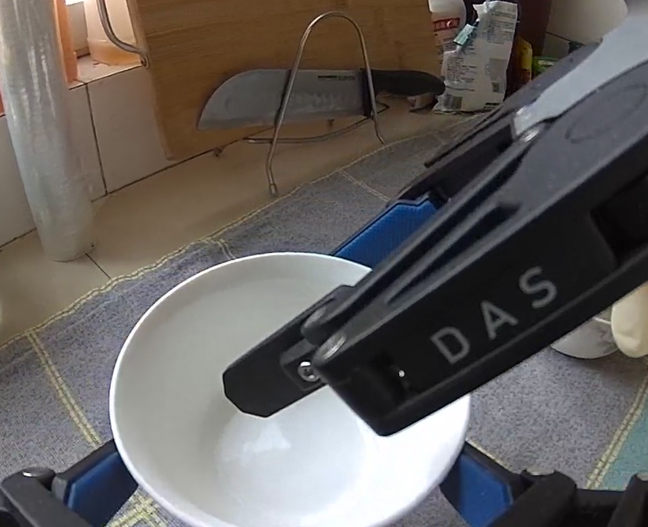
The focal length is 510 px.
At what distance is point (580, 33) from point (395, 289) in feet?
2.666

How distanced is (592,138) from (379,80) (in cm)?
43.3

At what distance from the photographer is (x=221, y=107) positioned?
1.227 feet

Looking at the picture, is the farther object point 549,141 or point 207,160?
point 207,160

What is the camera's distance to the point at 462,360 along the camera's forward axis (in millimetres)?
74

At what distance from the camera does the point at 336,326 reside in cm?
9.4

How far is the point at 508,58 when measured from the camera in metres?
0.647

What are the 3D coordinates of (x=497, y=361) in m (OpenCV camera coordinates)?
(0.026, 0.014, 0.072)

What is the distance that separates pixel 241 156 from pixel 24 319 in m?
0.266

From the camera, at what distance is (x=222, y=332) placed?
0.583 ft

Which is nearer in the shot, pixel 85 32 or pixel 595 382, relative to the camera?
pixel 595 382

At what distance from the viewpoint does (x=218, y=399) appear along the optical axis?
0.170 m

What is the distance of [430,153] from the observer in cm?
51.6

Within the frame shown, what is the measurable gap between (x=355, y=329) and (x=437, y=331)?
0.047ft

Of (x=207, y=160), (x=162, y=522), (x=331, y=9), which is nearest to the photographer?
(x=162, y=522)

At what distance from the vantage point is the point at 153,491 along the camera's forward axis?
110 millimetres

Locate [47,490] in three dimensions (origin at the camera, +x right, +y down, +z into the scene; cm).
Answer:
(-5.4, 4.3, 8.1)

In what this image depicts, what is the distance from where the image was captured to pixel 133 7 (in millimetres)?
315

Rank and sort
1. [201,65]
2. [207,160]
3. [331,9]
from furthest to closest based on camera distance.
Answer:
[207,160] > [331,9] > [201,65]

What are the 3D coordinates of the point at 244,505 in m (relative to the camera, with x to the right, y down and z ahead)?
(-0.024, 0.074, 0.142)

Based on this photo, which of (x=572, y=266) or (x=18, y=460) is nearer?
(x=572, y=266)

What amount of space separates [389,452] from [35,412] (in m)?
0.205

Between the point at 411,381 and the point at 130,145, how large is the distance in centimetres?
41.6
